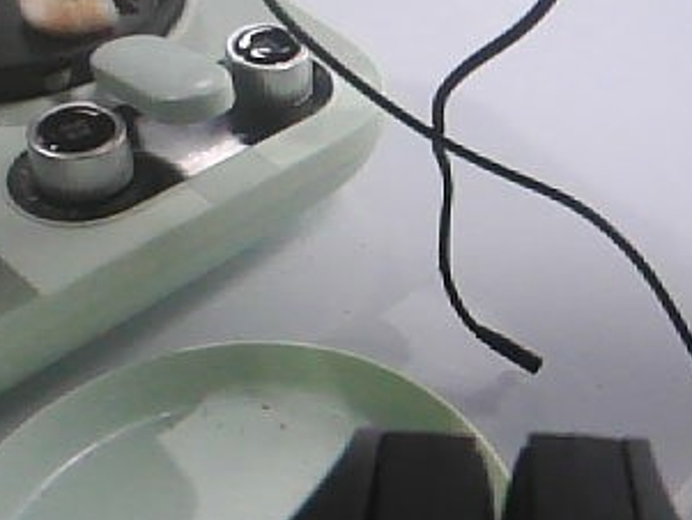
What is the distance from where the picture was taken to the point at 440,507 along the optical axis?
0.324 feet

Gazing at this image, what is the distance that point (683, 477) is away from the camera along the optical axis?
0.405m

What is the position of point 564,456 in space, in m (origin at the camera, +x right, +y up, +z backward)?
(0.021, -0.019, -0.105)

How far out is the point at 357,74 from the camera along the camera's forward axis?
0.474 m

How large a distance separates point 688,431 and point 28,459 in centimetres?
23.5

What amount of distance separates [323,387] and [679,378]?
0.466 ft

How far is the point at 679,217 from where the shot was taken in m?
0.504

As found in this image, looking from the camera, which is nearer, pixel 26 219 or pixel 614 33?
pixel 26 219

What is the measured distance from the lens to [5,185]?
1.379 ft

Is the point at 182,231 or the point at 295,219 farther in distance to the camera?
the point at 295,219

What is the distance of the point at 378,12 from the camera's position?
0.613m

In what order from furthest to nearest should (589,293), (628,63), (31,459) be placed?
(628,63), (589,293), (31,459)

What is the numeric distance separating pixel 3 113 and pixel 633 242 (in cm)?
26.3

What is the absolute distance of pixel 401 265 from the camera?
1.574 ft

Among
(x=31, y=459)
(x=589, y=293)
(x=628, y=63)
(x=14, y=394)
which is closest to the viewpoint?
(x=31, y=459)

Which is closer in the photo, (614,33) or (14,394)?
(14,394)

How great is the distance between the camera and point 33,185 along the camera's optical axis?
16.40 inches

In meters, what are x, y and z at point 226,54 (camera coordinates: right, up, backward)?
(-0.046, 0.080, -0.449)

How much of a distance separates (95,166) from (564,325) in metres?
0.191

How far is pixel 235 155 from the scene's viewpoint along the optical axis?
433mm

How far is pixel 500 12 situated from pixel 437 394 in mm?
270

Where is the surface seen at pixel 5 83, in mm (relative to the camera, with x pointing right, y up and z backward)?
(-126, 66, -448)

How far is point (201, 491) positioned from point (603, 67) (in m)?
0.318
